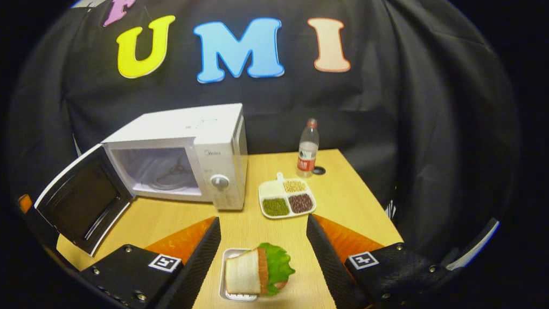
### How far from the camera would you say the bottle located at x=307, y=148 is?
21.3 in

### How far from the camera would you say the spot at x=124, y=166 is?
15.1 in

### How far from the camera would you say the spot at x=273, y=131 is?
28.3 in

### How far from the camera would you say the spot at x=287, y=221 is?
16.8 in

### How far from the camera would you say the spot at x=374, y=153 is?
30.3 in

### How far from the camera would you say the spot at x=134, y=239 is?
12.4 in

